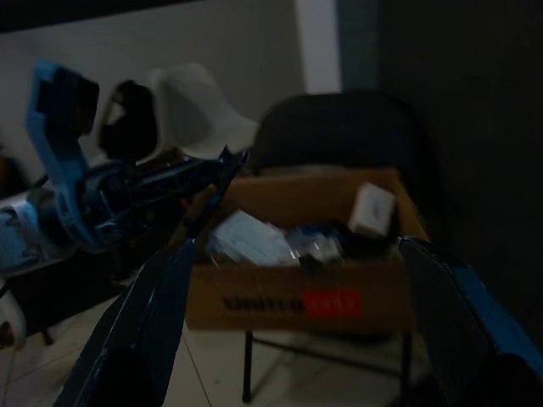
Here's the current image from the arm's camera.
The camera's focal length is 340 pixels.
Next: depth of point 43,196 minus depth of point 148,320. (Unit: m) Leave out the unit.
0.161
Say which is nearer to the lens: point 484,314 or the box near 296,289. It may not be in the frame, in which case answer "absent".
point 484,314
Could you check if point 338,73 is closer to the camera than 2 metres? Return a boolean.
True
